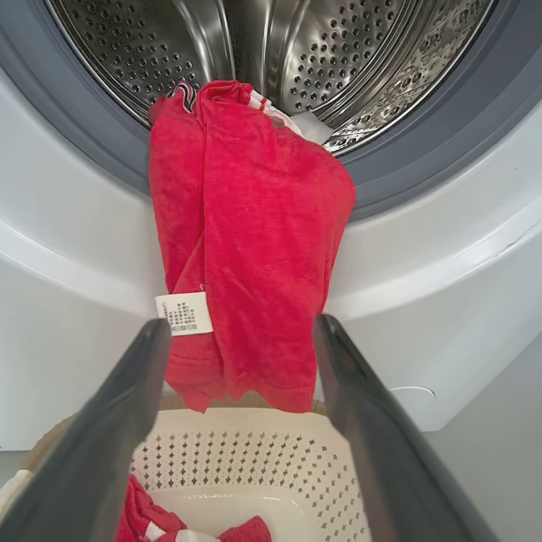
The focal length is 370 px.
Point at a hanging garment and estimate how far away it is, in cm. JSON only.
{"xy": [245, 226], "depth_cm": 19.3}
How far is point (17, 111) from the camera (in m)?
0.182
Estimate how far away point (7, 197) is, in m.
0.208
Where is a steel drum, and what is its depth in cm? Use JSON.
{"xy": [283, 45], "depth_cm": 48.0}
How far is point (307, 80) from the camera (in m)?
0.516
